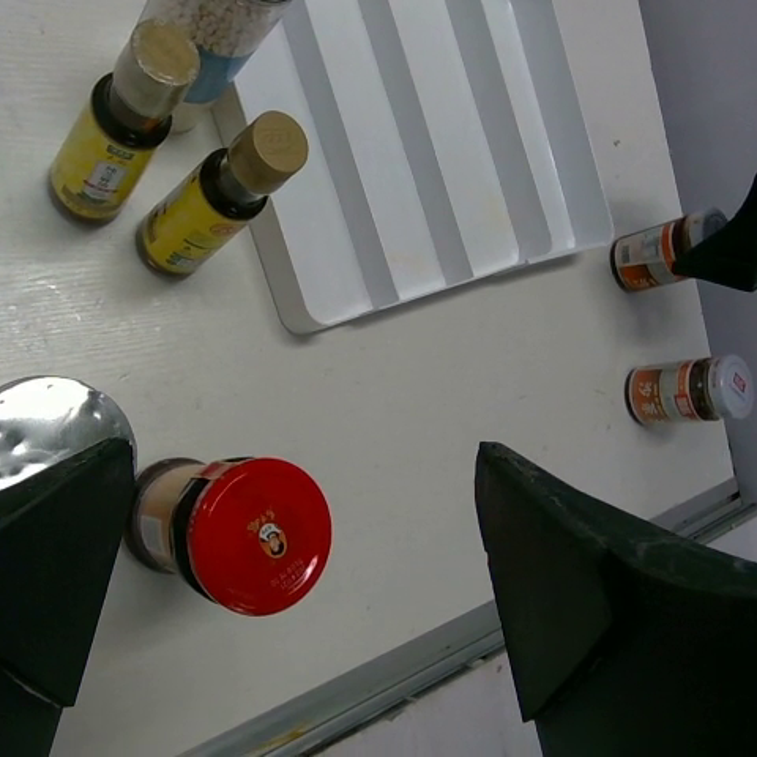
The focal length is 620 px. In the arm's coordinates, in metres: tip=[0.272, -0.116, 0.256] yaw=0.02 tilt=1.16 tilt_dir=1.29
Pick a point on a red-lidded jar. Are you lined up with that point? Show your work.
Red-lidded jar: pixel (248, 533)
Spot straight below the gripper: (80, 478)
Error right in the image ≈ 0.041 m
Error up in the image ≈ -0.025 m
Image right, in the arm's axes = (cos(yaw), sin(yaw)) = (cos(0.02), sin(0.02)) = (1.000, 0.020)
Image up, in the arm's axes = (-sin(yaw), cos(yaw)) = (-0.020, 1.000)
Move = error right × image right + error up × image up = 0.041 × (1.000, 0.020) + (-0.025) × (-0.020, 1.000) = (0.042, -0.024) m
New position = tip + move = (0.272, -0.116) + (0.042, -0.024) = (0.314, -0.140) m
Distance to move = √(0.042² + (-0.024)²) = 0.048 m
Lined up (within 0.02 m)? 0.048 ≥ 0.02, so no
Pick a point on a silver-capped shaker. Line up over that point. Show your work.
Silver-capped shaker: pixel (43, 442)
Spot straight below the gripper: (80, 478)
Error right in the image ≈ -0.044 m
Error up in the image ≈ 0.007 m
Image right, in the arm's axes = (cos(yaw), sin(yaw)) = (cos(0.02), sin(0.02)) = (1.000, 0.020)
Image up, in the arm's axes = (-sin(yaw), cos(yaw)) = (-0.020, 1.000)
Move = error right × image right + error up × image up = -0.044 × (1.000, 0.020) + 0.007 × (-0.020, 1.000) = (-0.044, 0.006) m
New position = tip + move = (0.272, -0.116) + (-0.044, 0.006) = (0.228, -0.110) m
Distance to move = √((-0.044)² + 0.006²) = 0.044 m
Lined up before moving (within 0.02 m)? 0.044 ≥ 0.02, so no
